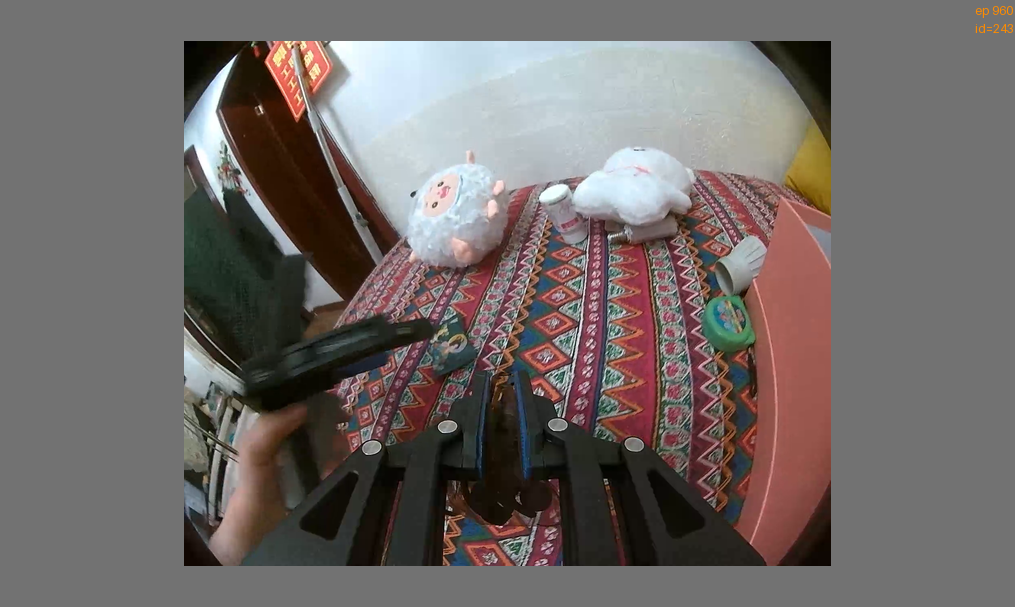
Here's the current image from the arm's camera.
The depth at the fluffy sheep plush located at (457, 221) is 31.4 cm.
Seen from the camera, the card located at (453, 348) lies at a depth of 28.6 cm.
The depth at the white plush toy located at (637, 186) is 23.4 cm.
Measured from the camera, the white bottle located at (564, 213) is 30.2 cm away.
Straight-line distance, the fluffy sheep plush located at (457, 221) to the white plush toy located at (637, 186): 23.3 cm.
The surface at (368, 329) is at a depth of 14.6 cm.
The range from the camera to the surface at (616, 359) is 20.3 cm.
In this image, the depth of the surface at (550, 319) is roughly 26.4 cm.
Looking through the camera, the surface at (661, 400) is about 16.2 cm away.
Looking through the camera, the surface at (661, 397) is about 16.4 cm away.
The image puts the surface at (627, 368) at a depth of 19.4 cm.
